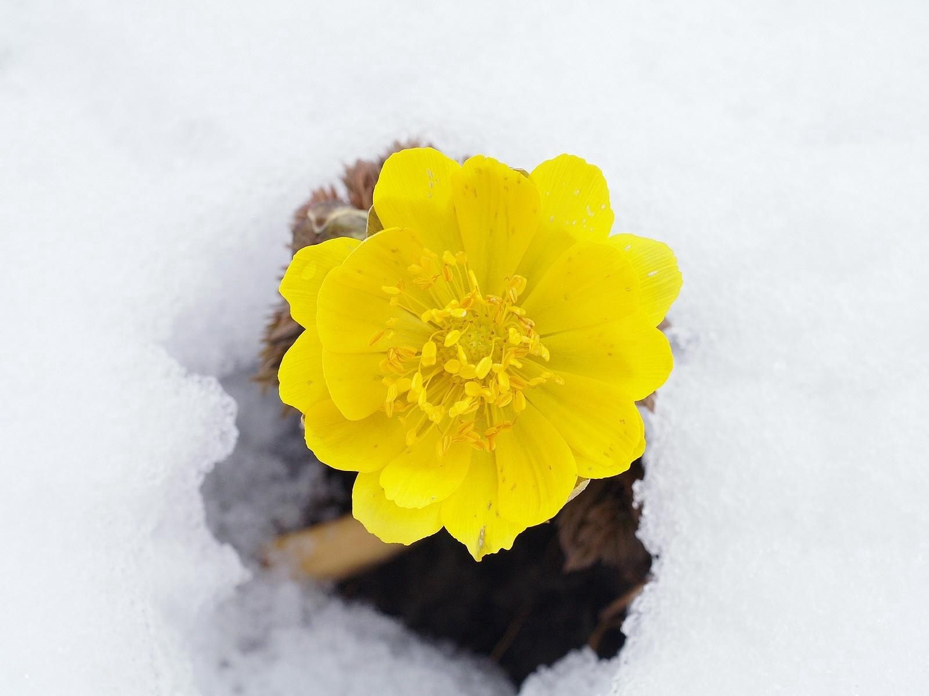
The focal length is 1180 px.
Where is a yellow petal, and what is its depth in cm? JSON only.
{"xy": [494, 218], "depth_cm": 11.4}
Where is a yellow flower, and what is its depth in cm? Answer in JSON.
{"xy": [478, 345], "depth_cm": 11.8}
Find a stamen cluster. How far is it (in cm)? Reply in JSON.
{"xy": [460, 355], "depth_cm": 11.2}
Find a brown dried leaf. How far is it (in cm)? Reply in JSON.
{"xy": [605, 528], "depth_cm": 14.8}
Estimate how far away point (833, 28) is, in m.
0.16
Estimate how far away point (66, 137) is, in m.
0.15
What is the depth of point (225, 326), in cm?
15.4
